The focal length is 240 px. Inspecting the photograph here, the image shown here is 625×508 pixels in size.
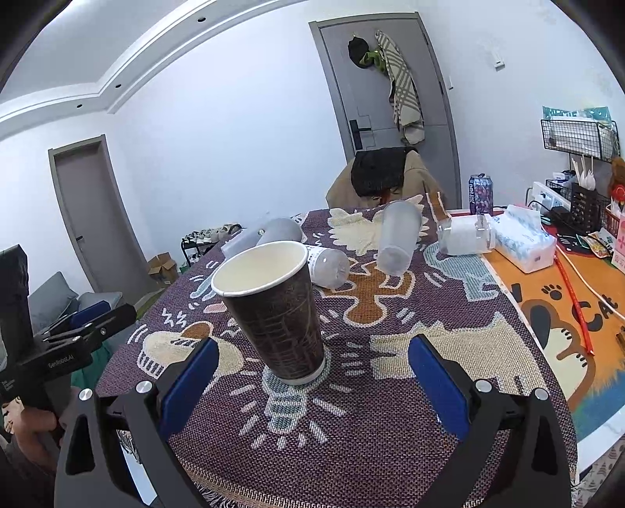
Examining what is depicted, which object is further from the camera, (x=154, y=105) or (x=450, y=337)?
(x=154, y=105)

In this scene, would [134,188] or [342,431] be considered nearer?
[342,431]

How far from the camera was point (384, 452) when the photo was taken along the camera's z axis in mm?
149

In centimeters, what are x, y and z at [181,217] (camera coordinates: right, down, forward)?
(-137.7, -52.9, 220.9)

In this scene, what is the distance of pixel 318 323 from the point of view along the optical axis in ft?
0.723

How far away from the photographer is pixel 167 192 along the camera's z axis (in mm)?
2097

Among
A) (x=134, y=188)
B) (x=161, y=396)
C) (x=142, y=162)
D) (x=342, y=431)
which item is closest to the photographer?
(x=161, y=396)

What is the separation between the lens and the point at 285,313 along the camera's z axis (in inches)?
7.18

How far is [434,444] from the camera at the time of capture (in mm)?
139

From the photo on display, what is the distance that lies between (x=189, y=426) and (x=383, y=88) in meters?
2.007

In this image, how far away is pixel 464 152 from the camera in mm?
1341

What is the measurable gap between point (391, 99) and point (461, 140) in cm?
59.5

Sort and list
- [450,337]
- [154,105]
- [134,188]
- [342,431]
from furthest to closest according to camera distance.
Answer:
1. [134,188]
2. [154,105]
3. [450,337]
4. [342,431]

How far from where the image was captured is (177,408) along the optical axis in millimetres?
68

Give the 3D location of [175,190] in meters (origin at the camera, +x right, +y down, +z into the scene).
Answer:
(-1.395, -0.781, 2.072)

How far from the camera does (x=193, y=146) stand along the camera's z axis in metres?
1.819

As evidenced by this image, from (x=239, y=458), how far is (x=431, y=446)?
0.171 metres

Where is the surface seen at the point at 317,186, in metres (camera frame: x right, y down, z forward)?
(0.040, -0.644, 1.848)

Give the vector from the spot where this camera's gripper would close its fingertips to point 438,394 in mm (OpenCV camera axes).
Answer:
(51, 16, -51)

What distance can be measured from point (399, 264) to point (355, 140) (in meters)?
1.580

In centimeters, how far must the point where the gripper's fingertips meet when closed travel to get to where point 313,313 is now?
7.7

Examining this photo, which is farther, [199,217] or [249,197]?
[199,217]

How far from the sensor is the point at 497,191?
1.024 meters

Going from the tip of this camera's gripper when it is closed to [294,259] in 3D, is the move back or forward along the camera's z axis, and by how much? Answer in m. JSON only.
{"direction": "forward", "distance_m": 0.087}

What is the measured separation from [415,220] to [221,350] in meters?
0.393

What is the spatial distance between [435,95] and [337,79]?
2.478ft

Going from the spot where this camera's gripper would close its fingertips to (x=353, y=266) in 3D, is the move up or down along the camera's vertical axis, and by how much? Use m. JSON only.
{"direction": "up", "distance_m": 0.038}
